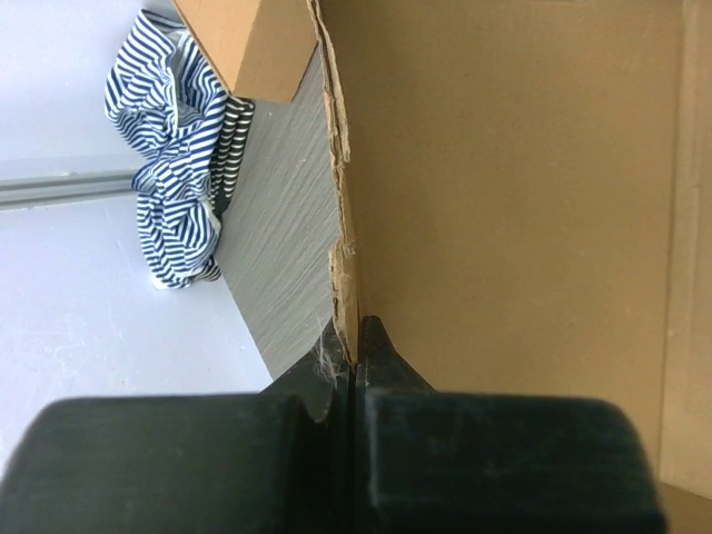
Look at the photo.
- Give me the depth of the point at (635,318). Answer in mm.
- 205 mm
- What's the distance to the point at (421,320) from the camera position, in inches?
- 6.3 in
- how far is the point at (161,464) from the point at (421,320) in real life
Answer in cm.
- 13.3 cm
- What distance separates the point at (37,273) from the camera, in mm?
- 580 mm
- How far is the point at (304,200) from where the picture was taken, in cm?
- 45.2 cm
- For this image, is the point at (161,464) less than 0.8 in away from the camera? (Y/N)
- N
